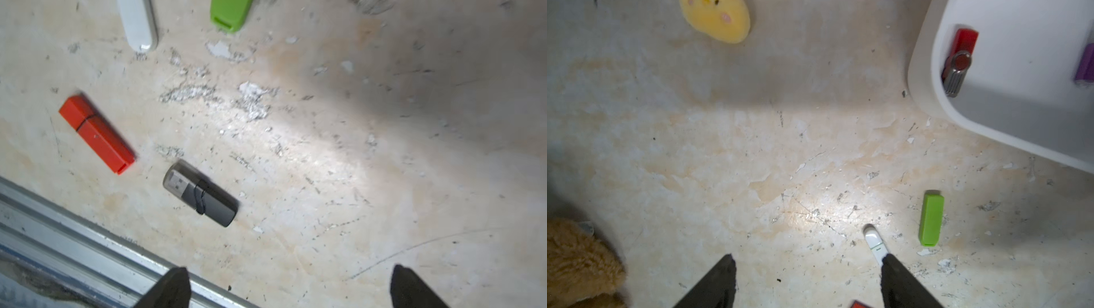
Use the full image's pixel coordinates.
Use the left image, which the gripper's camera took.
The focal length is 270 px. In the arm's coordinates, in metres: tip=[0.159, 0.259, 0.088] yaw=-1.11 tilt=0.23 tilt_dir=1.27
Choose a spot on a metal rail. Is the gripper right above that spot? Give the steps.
Metal rail: at (56, 228)
Where the gripper would land: (302, 174)
Offset right in the picture ≈ -0.208 m
Offset up in the picture ≈ -0.065 m
Picture right, in the arm's axes = (cos(yaw), sin(yaw)) = (cos(-1.11), sin(-1.11)) = (0.445, -0.896)
Picture up, in the arm's axes = (-sin(yaw), cos(yaw)) = (0.896, 0.445)
Move = offset right × picture right + offset up × picture up = -0.208 × (0.445, -0.896) + (-0.065) × (0.896, 0.445) = (-0.151, 0.157) m
Target = tip + move = (0.159, 0.259) + (-0.151, 0.157) = (0.008, 0.416) m
Length of the move = √((-0.151)² + 0.157²) = 0.218 m
Lined up (within 0.02 m)? 0.218 ≥ 0.02, so no
